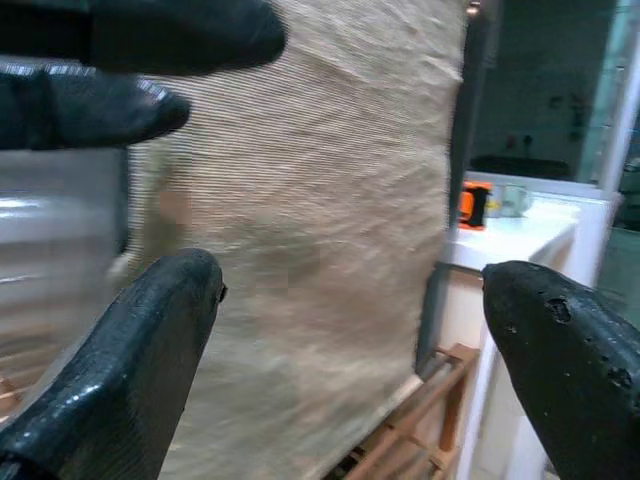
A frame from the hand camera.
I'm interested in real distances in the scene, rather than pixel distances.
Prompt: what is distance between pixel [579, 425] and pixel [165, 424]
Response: 7.1 centimetres

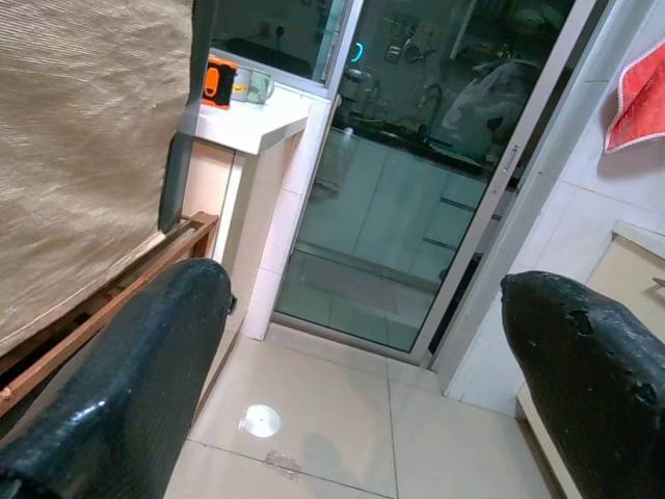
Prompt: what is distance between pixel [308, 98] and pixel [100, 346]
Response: 107.9 centimetres

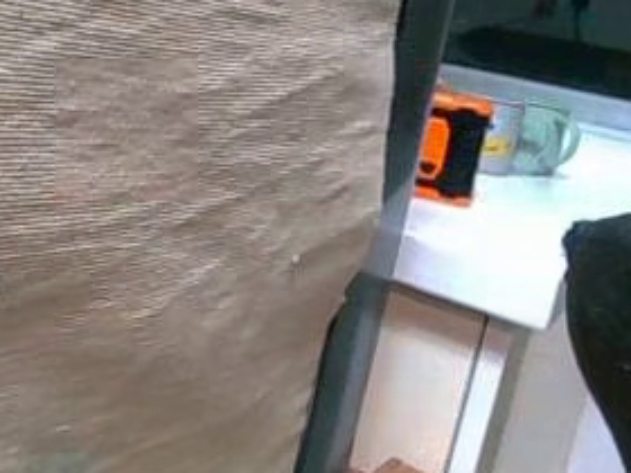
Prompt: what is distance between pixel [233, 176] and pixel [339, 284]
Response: 12.6 centimetres

